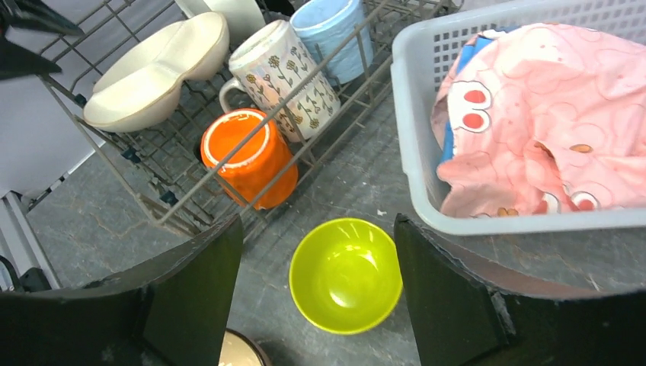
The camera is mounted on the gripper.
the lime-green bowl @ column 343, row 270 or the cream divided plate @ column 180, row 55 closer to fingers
the lime-green bowl
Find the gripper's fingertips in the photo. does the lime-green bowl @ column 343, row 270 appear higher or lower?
lower
